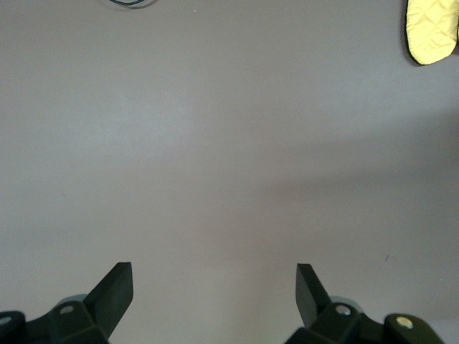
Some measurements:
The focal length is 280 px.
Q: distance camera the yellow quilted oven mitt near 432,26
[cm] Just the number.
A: 53.9
